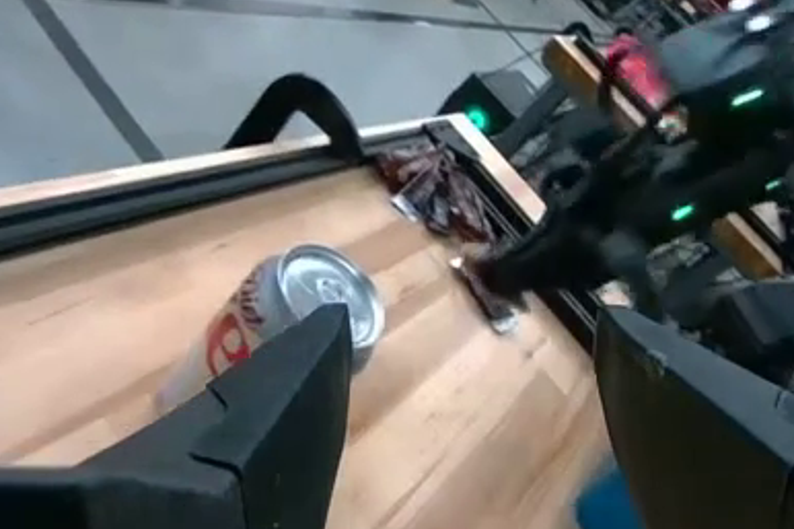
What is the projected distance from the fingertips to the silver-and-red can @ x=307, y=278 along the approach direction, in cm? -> ~16.6 cm
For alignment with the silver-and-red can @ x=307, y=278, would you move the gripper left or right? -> left
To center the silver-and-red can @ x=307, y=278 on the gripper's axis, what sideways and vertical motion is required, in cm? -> 5.9 cm to the left and 6.5 cm down
